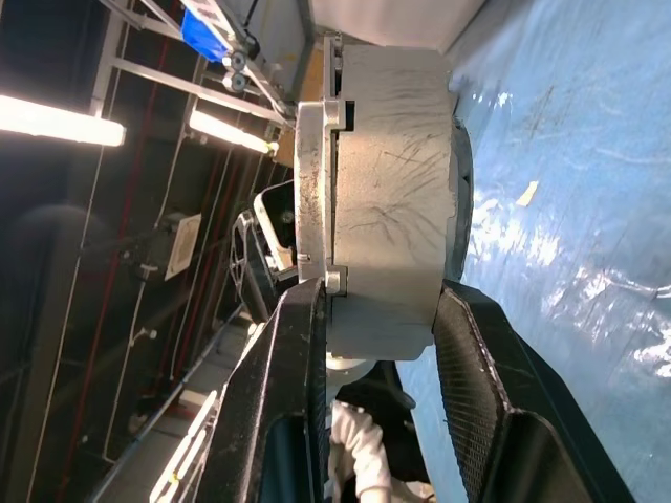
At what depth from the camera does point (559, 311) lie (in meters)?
0.283

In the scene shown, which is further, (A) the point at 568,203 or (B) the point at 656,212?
(A) the point at 568,203

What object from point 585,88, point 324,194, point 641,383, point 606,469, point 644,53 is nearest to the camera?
point 606,469

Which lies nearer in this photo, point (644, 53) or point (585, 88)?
point (644, 53)

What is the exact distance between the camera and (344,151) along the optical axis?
9.4 cm

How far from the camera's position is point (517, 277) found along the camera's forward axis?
355mm

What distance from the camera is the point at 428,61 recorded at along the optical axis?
0.333 ft

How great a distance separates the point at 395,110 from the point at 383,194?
2.1cm

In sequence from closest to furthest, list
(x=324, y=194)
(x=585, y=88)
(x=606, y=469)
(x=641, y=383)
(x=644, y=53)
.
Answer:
(x=606, y=469) → (x=324, y=194) → (x=641, y=383) → (x=644, y=53) → (x=585, y=88)

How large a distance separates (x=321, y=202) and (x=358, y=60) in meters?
0.037

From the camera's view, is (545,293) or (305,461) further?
(545,293)

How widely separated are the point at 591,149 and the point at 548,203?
0.174 ft

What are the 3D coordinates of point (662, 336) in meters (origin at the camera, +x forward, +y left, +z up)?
(0.200, -0.162, -0.039)

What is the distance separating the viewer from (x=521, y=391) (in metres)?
0.062

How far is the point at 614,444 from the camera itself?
20.2cm

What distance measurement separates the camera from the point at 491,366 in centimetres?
6.6

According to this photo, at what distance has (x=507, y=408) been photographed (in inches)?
2.37

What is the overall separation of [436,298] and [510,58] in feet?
2.130

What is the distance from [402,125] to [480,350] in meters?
0.053

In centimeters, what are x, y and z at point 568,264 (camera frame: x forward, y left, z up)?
(29.2, -17.0, -0.6)

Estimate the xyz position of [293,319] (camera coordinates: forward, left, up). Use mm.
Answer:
(77, 7, -12)

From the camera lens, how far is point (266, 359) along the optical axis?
0.226 ft

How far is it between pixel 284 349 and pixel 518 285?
12.88 inches
